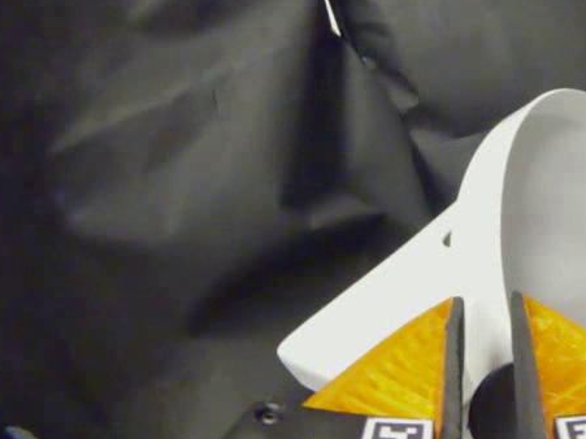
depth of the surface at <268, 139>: 44 cm.
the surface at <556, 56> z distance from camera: 44 cm.
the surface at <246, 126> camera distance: 43 cm.
